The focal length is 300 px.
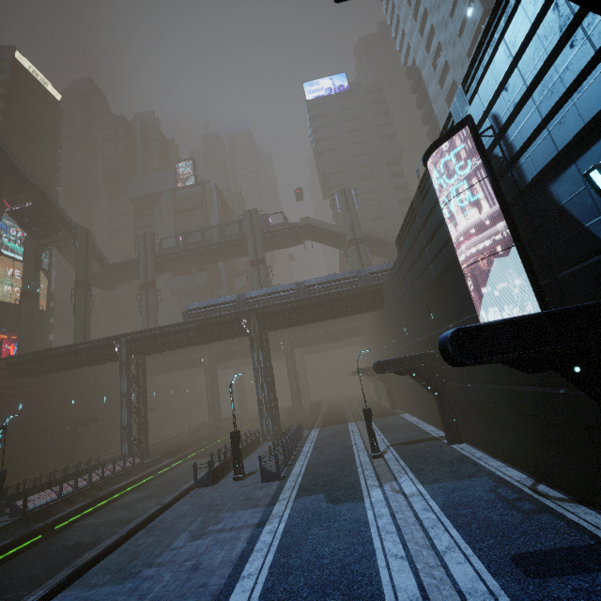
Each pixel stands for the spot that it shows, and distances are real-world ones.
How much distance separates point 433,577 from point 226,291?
2127 inches

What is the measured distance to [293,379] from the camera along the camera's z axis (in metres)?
49.8

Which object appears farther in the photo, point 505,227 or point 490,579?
point 505,227

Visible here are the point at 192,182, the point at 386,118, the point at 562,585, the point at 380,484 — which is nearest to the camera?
the point at 562,585

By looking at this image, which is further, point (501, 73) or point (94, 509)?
point (94, 509)

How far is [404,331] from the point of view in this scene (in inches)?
958

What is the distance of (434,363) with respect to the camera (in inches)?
663

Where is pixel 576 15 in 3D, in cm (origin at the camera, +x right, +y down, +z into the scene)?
(525, -543, 572)

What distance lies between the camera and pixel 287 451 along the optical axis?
18.7m

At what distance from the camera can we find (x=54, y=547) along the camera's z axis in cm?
1472

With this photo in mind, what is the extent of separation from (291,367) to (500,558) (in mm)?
44397

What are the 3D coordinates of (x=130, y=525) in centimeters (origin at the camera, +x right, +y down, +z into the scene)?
(-778, 1026, 1371)

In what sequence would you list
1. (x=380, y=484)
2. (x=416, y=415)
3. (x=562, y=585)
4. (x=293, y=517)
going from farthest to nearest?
(x=416, y=415) → (x=380, y=484) → (x=293, y=517) → (x=562, y=585)

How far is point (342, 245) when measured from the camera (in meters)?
46.6

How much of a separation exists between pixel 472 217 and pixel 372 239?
33510 millimetres

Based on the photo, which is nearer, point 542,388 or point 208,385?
point 542,388

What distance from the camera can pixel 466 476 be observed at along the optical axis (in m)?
11.5

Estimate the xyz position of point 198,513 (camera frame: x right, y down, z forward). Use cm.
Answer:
(-430, 897, 1267)

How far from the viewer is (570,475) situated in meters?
8.62

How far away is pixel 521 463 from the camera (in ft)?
36.2

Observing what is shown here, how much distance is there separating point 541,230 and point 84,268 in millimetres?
47852

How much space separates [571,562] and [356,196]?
59362 mm

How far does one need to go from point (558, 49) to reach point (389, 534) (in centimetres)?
1236
